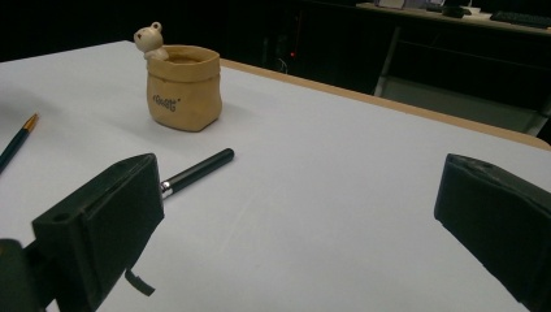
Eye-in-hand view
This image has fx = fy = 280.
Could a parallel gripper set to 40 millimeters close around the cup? Nope.
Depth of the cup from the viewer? About 287 millimeters.
